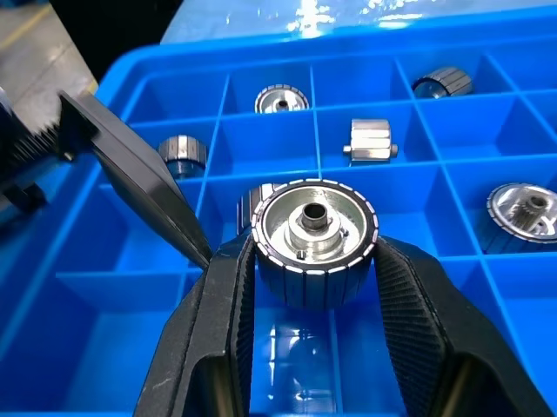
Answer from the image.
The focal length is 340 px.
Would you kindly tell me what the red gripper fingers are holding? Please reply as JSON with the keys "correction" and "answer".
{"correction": "The gripper fingers are black, not red.", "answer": "a round metal part with a dark ridged side"}
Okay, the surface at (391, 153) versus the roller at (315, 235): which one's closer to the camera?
roller at (315, 235)
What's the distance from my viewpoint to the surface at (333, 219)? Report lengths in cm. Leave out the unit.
9.2
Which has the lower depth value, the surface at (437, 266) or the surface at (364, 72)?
surface at (437, 266)
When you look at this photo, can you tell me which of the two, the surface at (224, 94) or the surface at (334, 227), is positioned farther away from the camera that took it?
surface at (224, 94)
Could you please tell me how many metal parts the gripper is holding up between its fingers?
Just one
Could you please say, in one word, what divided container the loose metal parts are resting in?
Tray
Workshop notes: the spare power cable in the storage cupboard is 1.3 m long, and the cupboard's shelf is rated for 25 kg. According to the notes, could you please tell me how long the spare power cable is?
The spare power cable is 1.3 m long.
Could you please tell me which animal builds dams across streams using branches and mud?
The beaver
